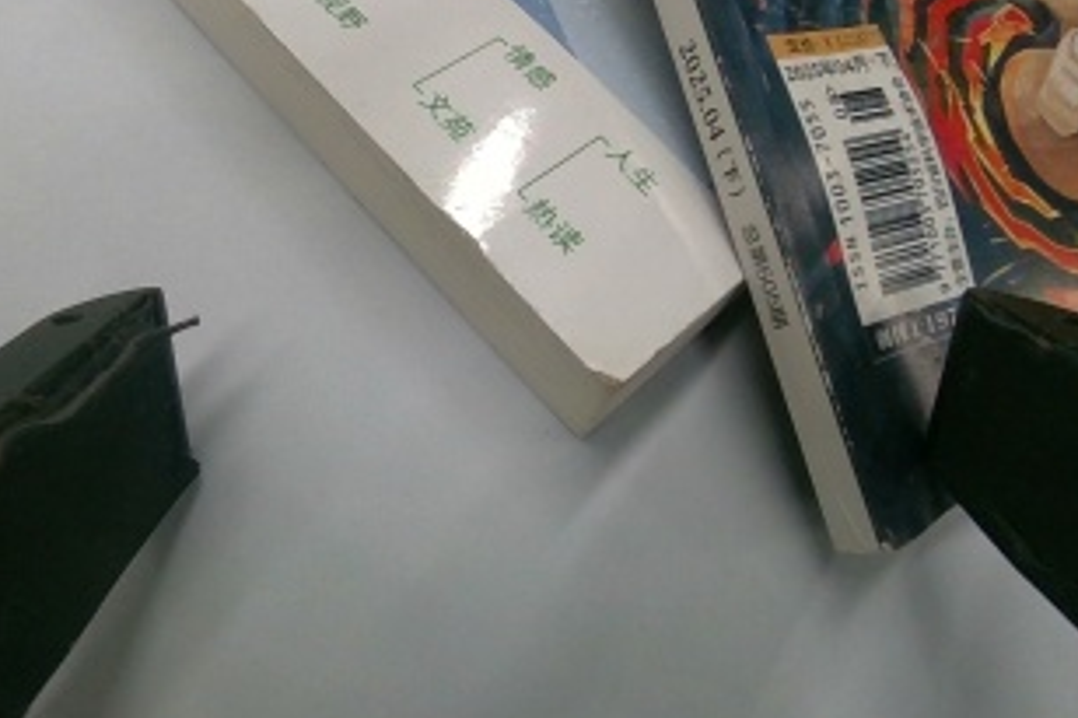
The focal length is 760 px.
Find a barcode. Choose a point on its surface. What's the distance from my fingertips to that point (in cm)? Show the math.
Where the fingertips would meet: at (576, 372), depth ~ 11.2 cm
Barcode: at (901, 232), depth ~ 9.9 cm
Forward = object depth - fingertip depth = 9.9 - 11.2 = -1.3 cm
Right of the fingertips ~ 4.1 cm
Down from the fingertips ~ -1.9 cm
Total distance = sqrt(forward**2 + right**2 + down**2) = sqrt((-1.3)**2 + 4.1**2 + (-1.9)**2) = 4.7 cm
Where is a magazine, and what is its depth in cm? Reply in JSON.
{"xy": [967, 71], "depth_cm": 10.8}
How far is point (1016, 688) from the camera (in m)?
0.096
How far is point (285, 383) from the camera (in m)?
0.100
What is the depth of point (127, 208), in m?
0.108
